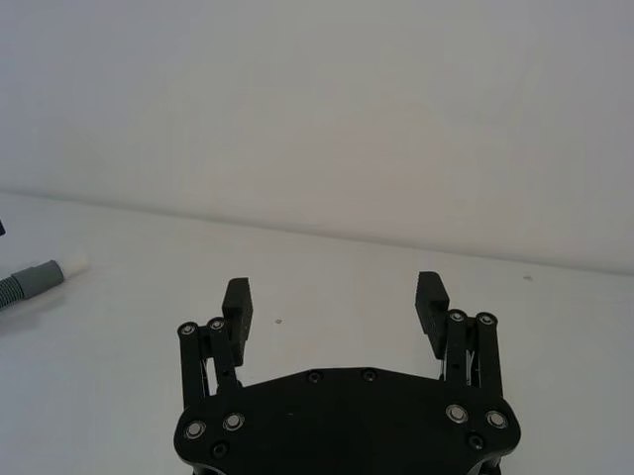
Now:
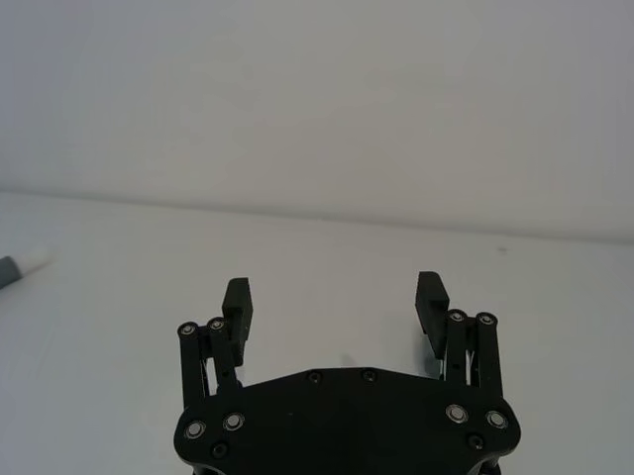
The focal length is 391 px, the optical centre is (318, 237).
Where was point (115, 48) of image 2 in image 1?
[172, 71]
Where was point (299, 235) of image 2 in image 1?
[334, 255]
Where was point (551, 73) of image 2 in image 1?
[591, 112]
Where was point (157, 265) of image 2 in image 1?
[197, 277]
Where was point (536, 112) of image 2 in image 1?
[574, 148]
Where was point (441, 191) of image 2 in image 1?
[475, 220]
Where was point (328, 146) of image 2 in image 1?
[367, 172]
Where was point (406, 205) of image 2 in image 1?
[440, 231]
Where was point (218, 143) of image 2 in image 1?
[261, 164]
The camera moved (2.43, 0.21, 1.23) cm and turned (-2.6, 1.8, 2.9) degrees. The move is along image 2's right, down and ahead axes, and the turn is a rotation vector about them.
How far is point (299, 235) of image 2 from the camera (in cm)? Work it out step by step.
Same point in image 1: (334, 255)
Lens distortion: small
Without the rotation = (334, 255) rotated by (2.6, -1.8, -2.9) degrees = (322, 237)
Shift in x = 322 - 299 = 23 px
Pixels from centre = 322 - 318 = 4 px
Depth = (focal length · move right - pixels from centre · move ahead) / shift = (391 · 2.43 - 4 · 1.23) / 23 = (950.13 - 4.92) / 23 = 945.21 / 23 = 41.1 cm
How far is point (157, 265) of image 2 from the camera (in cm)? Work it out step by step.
Same point in image 1: (197, 277)
Lens distortion: small
Without the rotation = (197, 277) rotated by (2.6, -1.8, -2.9) degrees = (186, 266)
Shift in x = 186 - 157 = 29 px
Pixels from centre = 186 - 318 = -132 px
Depth = (focal length · move right - pixels from centre · move ahead) / shift = (391 · 2.43 - (-132) · 1.23) / 29 = (950.13 - (-162.36)) / 29 = 1112.49 / 29 = 38.4 cm
